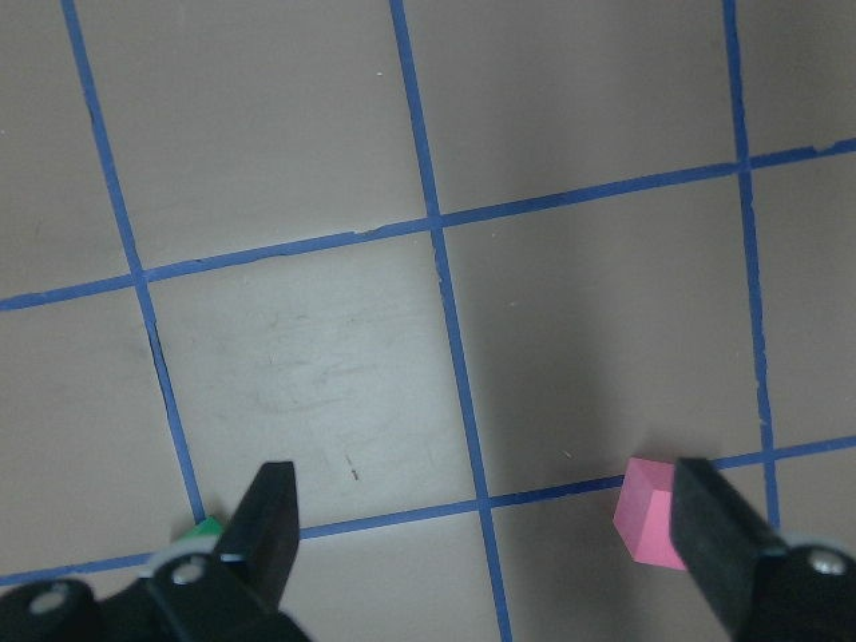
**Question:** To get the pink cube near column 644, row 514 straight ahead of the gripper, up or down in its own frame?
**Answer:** Down.

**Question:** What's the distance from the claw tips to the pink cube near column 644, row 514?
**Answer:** 13.7 inches.

